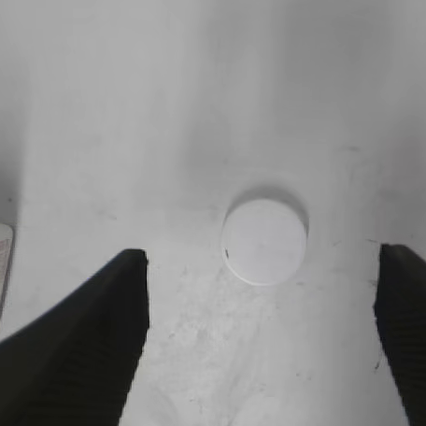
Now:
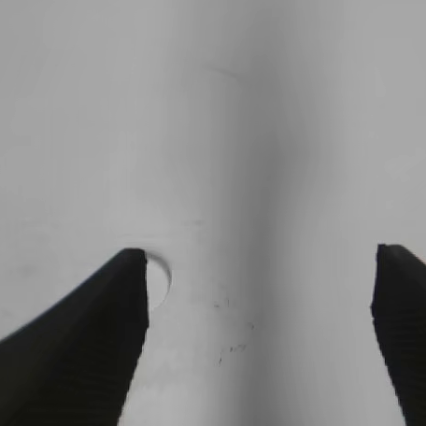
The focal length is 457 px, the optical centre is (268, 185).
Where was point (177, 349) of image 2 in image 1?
[316, 334]
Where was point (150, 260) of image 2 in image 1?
[276, 196]
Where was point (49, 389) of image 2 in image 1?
on the gripper
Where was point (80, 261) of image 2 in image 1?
[173, 194]
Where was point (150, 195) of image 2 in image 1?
[277, 94]
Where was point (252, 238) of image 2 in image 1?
out of view
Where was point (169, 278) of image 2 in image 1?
[304, 226]
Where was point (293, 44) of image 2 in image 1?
out of view
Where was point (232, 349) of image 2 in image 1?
hidden
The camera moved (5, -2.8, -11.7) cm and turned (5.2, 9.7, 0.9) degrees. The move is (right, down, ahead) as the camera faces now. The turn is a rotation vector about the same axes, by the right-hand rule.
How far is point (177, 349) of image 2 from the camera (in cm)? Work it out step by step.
Match in image 1: (316, 334)
Lens distortion: small
Without the rotation = (316, 334) rotated by (-5.2, -9.7, -0.9) degrees = (241, 381)
Shift in x = 241 − 177 = 64 px
Pixels from centre = 241 − 268 = -27 px
Depth = (focal length × move right − pixels from centre × move ahead) / shift = (457 × 5 − (-27) × (-11.7)) / 64 = (2285 − 315.9) / 64 = 1969.1 / 64 = 30.8 cm
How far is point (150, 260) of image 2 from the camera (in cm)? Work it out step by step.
Match in image 1: (276, 196)
Lens distortion: small
Without the rotation = (276, 196) rotated by (-5.2, -9.7, -0.9) degrees = (198, 239)
Shift in x = 198 − 150 = 48 px
Pixels from centre = 198 − 268 = -70 px
Depth = (focal length × move right − pixels from centre × move ahead) / shift = (457 × 5 − (-70) × (-11.7)) / 48 = (2285 − 819) / 48 = 1466 / 48 = 30.5 cm
